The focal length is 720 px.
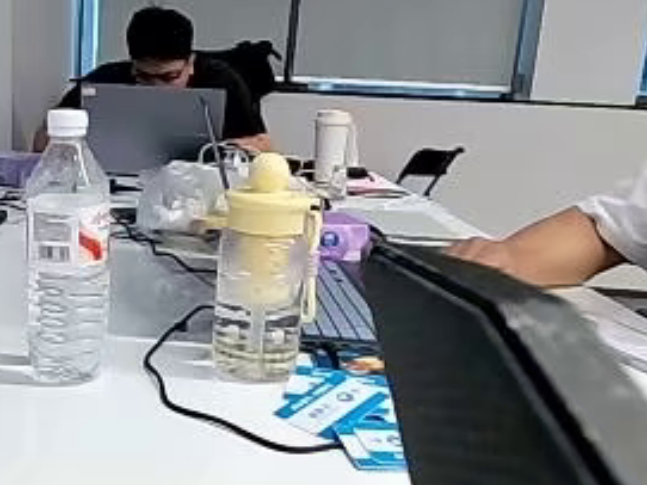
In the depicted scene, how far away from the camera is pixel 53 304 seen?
1.885 feet

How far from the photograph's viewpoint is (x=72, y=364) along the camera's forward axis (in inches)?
23.30

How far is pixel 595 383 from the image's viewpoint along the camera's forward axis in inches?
2.71

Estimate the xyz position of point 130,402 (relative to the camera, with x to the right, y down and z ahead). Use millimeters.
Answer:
(-157, 132, 575)

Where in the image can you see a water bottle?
(68, 247)

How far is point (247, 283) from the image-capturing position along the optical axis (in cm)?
65.8

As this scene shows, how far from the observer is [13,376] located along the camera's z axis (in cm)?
59.2

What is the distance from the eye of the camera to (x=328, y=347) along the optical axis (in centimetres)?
75.1

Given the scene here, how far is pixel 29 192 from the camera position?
566mm

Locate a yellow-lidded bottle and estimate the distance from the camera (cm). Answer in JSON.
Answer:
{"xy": [256, 271], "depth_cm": 65.7}

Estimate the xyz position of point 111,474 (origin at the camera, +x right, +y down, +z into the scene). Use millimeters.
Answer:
(-141, 156, 469)

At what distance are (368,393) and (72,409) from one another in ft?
0.828

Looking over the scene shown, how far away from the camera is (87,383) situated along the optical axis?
59.9 centimetres
